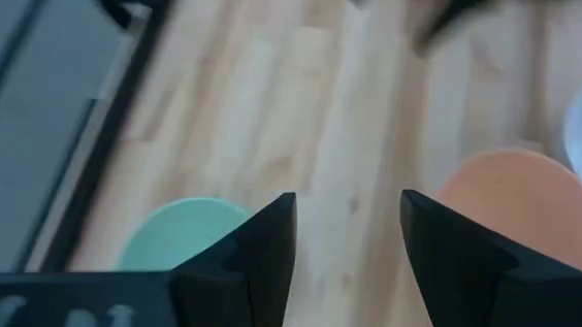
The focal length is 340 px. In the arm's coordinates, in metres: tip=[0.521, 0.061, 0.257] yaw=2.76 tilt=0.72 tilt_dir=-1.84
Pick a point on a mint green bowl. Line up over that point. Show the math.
Mint green bowl: at (190, 223)
Going straight down, the gripper lands at: (350, 254)
Error right in the picture ≈ -0.154 m
Error up in the picture ≈ 0.027 m
Picture right, in the arm's axes = (cos(yaw), sin(yaw)) = (cos(2.76), sin(2.76)) = (-0.928, 0.372)
Picture up, in the arm's axes = (-sin(yaw), cos(yaw)) = (-0.372, -0.928)
Move = error right × picture right + error up × picture up = -0.154 × (-0.928, 0.372) + 0.027 × (-0.372, -0.928) = (0.133, -0.082) m
Goal = tip + move = (0.521, 0.061) + (0.133, -0.082) = (0.654, -0.021) m
Distance to move = √(0.133² + (-0.082)²) = 0.156 m
Lined up before the move (within 0.02 m)? 0.156 ≥ 0.02, so no
